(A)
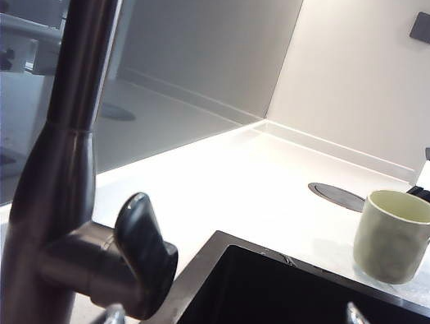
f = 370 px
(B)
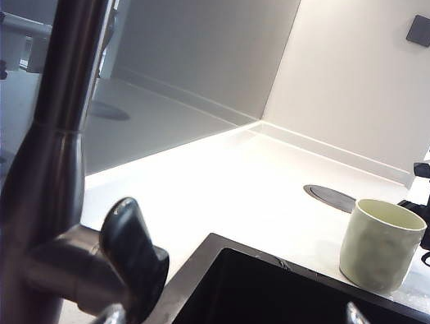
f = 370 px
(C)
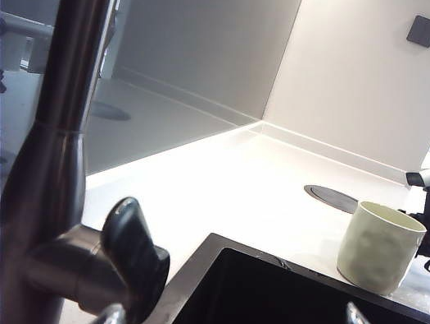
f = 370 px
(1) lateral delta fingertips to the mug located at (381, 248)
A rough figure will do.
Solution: 14 cm right.
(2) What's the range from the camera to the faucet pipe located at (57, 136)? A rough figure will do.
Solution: 19 cm.
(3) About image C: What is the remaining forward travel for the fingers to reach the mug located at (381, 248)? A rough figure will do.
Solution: 29 cm.
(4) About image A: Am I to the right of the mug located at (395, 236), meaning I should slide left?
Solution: No.
